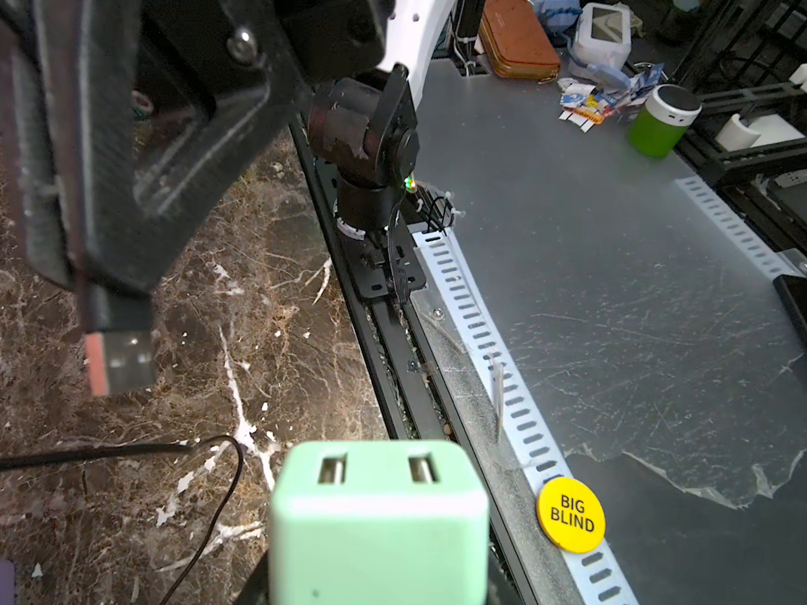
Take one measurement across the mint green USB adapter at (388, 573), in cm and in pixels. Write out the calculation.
True span ≈ 3.8 cm
Edges: (269, 573), (486, 573)
Apparent span = 486 - 269 = 217 px
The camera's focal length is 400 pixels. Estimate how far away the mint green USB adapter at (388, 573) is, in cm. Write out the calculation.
Distance from the camera = focal length × true span / apparent span = 400 × 3.8 / 217 = 7.0 cm
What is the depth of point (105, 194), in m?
0.072
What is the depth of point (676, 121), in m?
0.511
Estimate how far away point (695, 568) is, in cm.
29.7
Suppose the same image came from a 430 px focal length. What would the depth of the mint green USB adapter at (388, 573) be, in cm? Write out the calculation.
Distance from the camera = focal length × true span / apparent span = 430 × 3.8 / 217 = 7.5 cm
